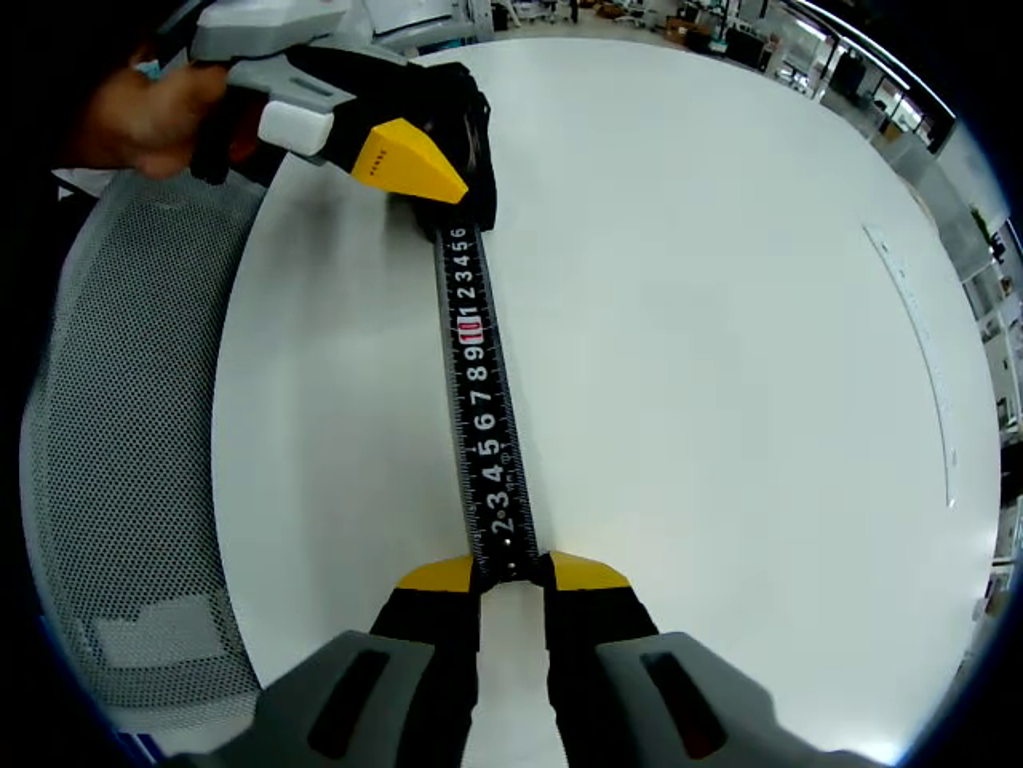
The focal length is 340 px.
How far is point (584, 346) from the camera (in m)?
0.148
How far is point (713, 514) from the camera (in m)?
0.125
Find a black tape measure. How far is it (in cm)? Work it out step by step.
Location: (491, 476)
Opposite edges: (450, 409), (510, 398)
Apparent size = √((510 − 450)² + (409 − 398)²) = 61 px
True size ≈ 2.3 cm
Depth = focal length × true size ÷ apparent size = 340 × 2.3 ÷ 61 = 12.8 cm
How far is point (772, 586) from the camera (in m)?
0.111
